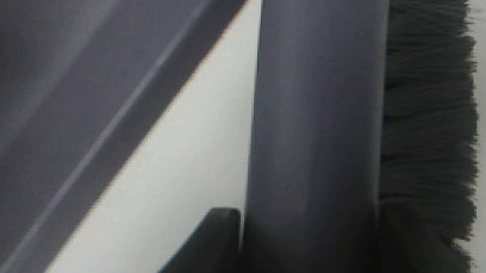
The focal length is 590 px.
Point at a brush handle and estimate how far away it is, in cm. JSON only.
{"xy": [313, 129], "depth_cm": 10.5}
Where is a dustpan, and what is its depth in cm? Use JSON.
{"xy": [56, 31], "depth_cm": 18.0}
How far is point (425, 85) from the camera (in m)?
0.186
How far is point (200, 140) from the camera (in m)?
0.185
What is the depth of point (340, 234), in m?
0.104
